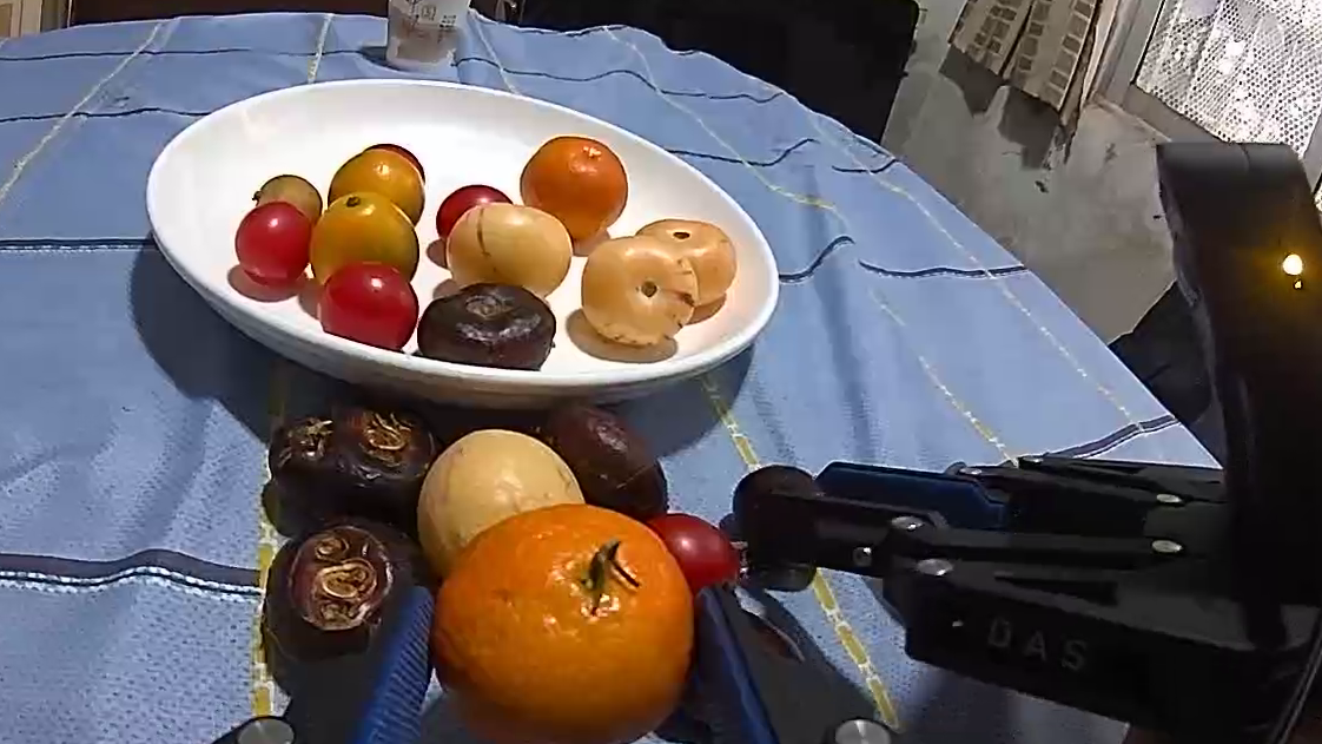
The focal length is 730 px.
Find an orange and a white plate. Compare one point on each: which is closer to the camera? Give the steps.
Orange: at (561, 616), depth ~ 10.4 cm
White plate: at (463, 132), depth ~ 36.3 cm
Comparison: 10.4 < 36.3
Closer: orange
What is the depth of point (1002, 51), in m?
1.236
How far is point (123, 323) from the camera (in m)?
0.222
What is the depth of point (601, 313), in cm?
24.8
